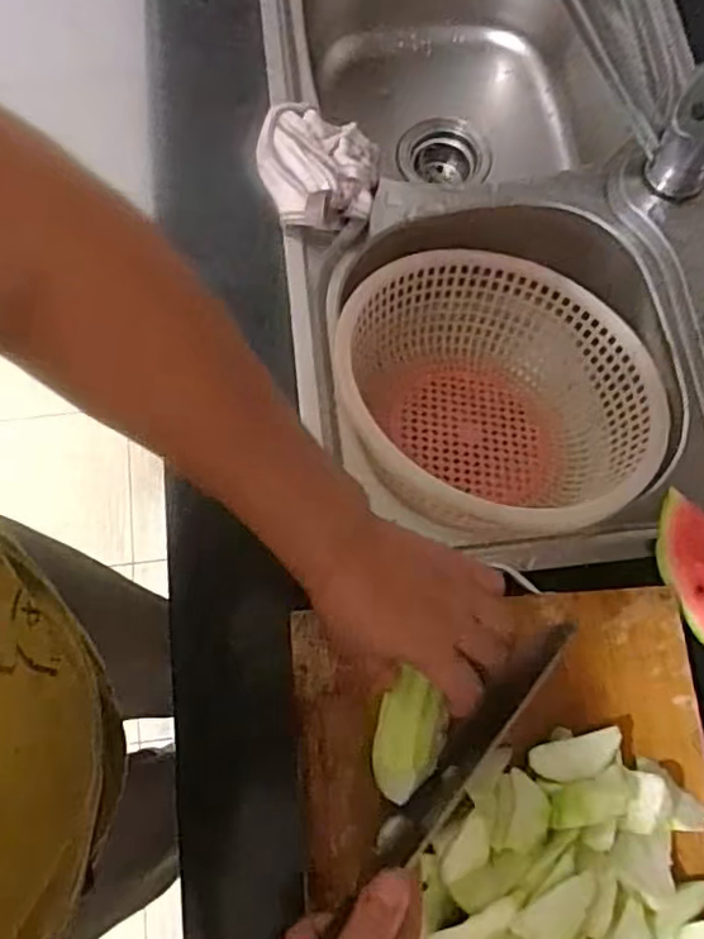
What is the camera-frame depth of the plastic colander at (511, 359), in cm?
62.1
